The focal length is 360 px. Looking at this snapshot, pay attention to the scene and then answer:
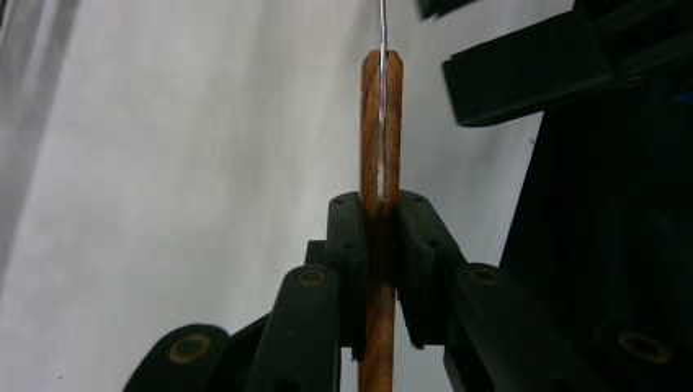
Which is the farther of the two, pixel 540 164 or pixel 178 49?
pixel 540 164

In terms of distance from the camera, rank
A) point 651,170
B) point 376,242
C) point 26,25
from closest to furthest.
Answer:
point 376,242 → point 26,25 → point 651,170

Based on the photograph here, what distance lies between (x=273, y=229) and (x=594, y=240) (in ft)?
0.580

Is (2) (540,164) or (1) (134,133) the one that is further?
(2) (540,164)

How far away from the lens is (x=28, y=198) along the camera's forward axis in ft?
0.486

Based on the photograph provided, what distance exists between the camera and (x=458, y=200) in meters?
0.175

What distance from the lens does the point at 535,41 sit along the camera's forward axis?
0.336ft

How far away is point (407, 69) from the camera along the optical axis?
167 mm

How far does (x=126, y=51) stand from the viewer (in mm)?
150

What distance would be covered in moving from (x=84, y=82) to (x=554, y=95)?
0.178m

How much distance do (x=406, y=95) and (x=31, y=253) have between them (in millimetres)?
178

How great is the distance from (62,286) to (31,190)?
0.141 ft

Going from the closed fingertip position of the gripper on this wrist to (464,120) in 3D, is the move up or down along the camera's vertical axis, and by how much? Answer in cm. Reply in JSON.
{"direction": "up", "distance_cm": 3.1}

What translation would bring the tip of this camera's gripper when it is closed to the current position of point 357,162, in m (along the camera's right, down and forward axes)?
(-0.004, -0.023, 0.053)

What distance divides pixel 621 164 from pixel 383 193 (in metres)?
0.175

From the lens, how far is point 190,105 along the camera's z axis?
0.509 ft

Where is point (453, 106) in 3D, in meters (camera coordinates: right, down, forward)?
(0.033, -0.028, 0.110)

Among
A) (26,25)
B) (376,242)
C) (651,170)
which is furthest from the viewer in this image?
(651,170)

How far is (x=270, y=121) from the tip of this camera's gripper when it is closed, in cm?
7.6

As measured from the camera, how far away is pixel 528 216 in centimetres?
21.5

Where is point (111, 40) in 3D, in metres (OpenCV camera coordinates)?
(-0.099, -0.066, 0.149)

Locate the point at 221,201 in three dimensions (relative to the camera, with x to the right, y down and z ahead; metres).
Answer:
(-0.056, 0.002, 0.159)

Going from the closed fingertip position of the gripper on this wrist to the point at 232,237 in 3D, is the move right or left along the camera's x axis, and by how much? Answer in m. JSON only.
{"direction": "left", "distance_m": 0.061}

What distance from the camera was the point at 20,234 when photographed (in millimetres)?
148

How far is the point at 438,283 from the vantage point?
0.065 m

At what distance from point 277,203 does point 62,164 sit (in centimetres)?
9.1
